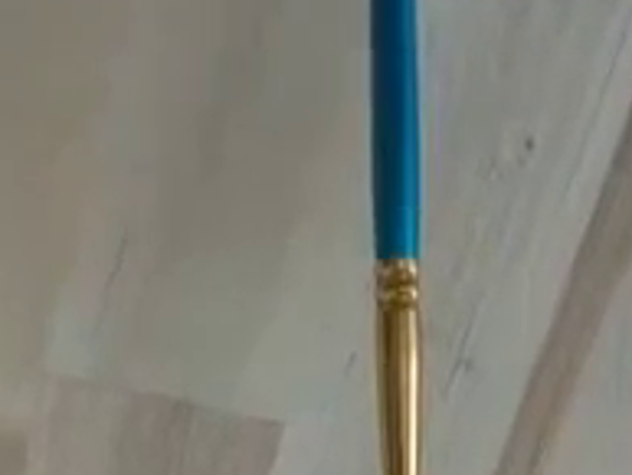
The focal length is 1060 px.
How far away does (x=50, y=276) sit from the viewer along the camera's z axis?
6.97 inches

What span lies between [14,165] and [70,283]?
0.021m

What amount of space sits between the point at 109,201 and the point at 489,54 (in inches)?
2.69

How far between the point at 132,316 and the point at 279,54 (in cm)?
5.0

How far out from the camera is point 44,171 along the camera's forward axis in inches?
6.83

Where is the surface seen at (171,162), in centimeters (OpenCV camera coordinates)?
(-2.3, -1.2, 17.8)

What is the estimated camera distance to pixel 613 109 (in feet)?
0.634

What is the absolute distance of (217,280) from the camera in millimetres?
184

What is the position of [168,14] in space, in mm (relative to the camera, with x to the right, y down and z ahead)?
(-23, -34, 173)

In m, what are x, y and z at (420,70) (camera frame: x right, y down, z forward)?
(0.018, -0.027, 0.184)

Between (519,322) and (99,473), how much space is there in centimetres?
8.1

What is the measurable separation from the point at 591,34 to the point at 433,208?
0.131 feet

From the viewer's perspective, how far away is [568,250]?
19.7 cm

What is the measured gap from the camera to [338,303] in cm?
18.9

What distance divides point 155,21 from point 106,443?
0.235ft

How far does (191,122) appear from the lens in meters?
0.177

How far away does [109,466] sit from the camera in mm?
186

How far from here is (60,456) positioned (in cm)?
18.4
